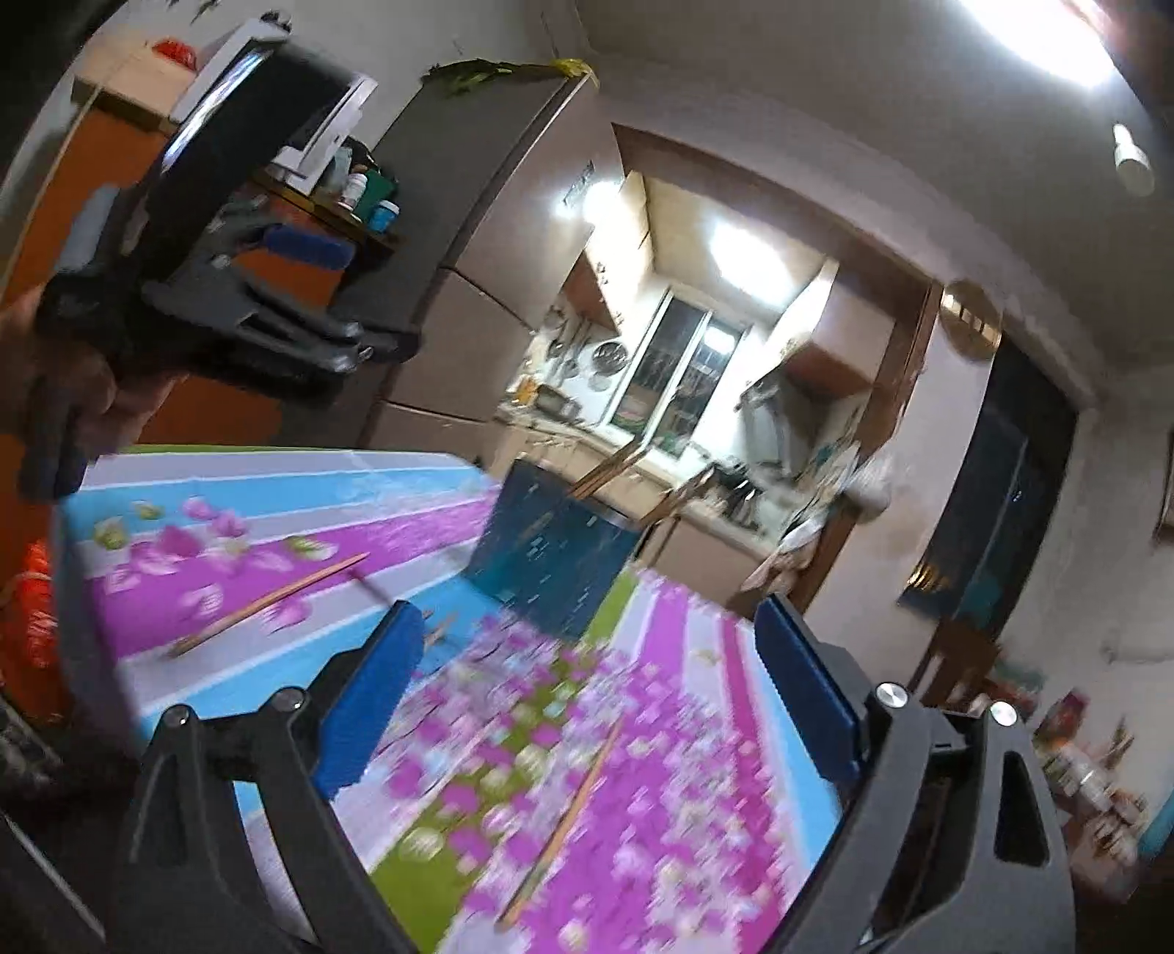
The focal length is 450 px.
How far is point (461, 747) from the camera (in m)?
0.245
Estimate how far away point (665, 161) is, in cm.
155.6
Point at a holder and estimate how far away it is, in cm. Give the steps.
Position in the image: (557, 550)
Edge pixels: (489, 517), (608, 589)
Size in pixels = √((608 - 489)² + (589 - 517)²) = 139 px
Real size ≈ 14.0 cm
Distance = focal length × real size / size in pixels = 450 × 14.0 / 139 = 45.3 cm
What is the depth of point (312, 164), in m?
0.544
